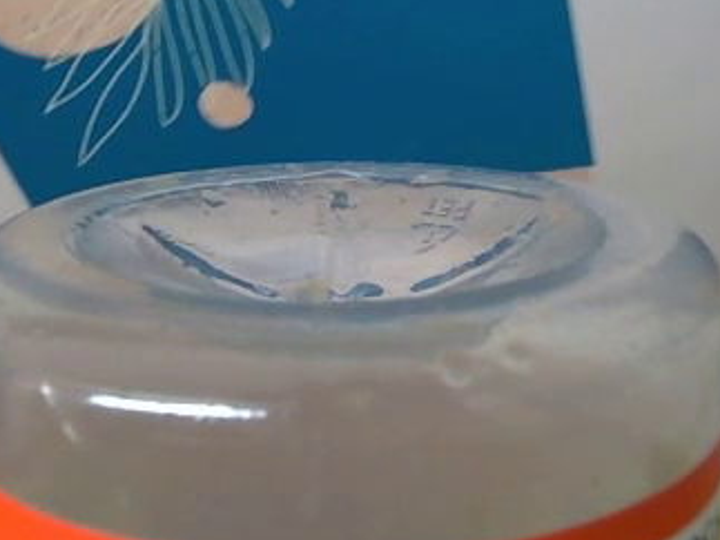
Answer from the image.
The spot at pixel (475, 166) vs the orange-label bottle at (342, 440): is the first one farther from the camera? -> Yes
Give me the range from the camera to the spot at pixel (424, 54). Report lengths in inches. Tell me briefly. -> Around 20.6 in.
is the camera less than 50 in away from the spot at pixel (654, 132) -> Yes
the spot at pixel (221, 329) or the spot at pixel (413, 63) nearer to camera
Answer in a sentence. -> It looks like the spot at pixel (221, 329) is nearer.
